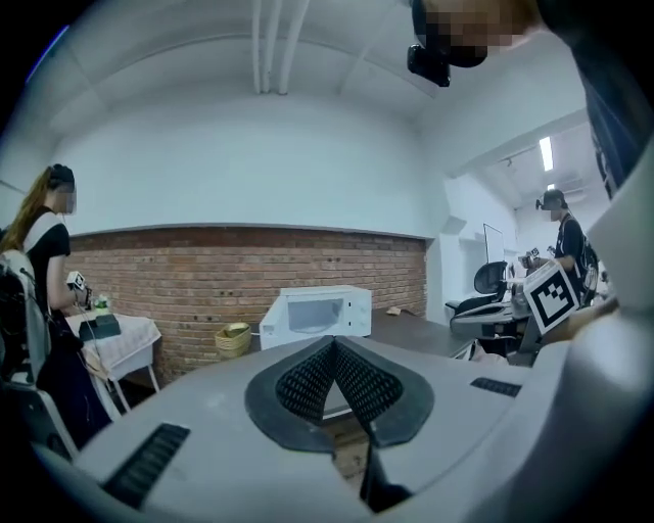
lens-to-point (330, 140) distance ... 1097 millimeters
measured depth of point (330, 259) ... 1181 millimeters
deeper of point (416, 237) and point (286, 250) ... Point (416, 237)
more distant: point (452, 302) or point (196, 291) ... Point (452, 302)
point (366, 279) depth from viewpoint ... 1276 millimeters
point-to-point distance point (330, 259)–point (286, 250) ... 338 millimeters
